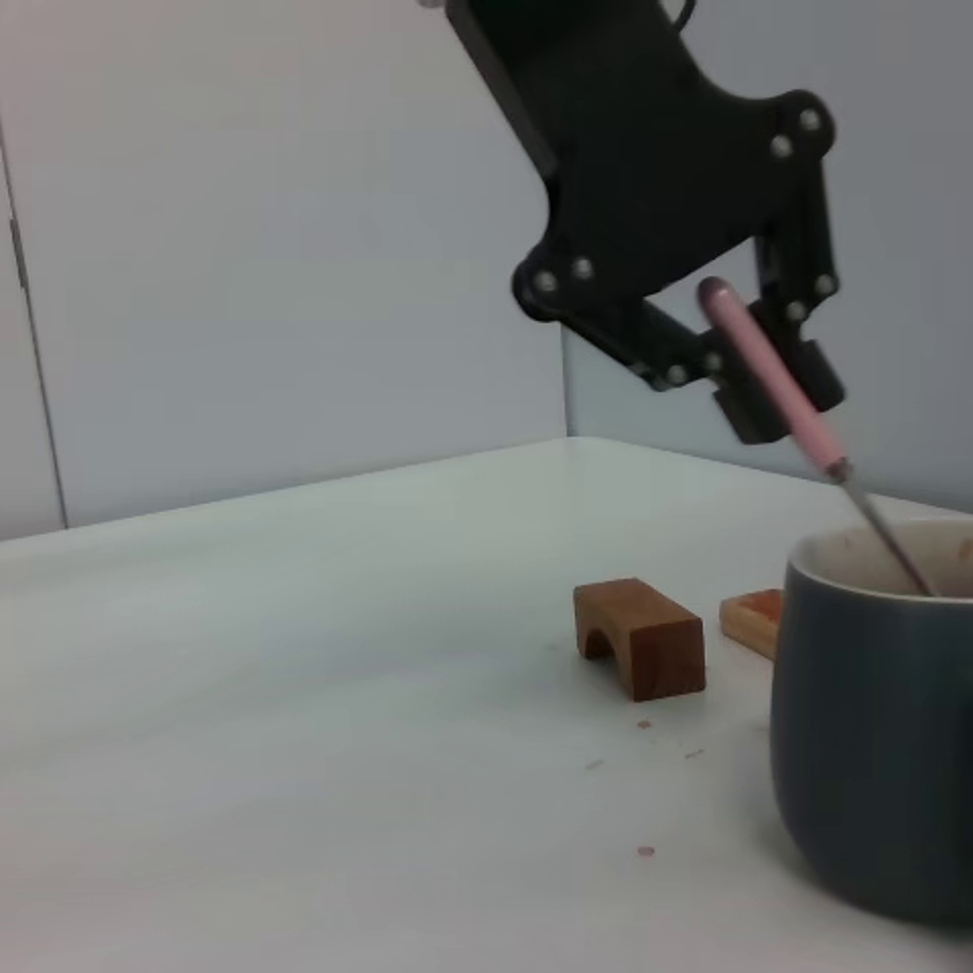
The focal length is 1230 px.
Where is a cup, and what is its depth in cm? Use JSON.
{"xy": [906, 691], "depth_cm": 30.0}
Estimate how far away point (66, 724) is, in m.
0.499
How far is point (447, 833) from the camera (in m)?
0.383
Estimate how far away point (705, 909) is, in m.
0.332
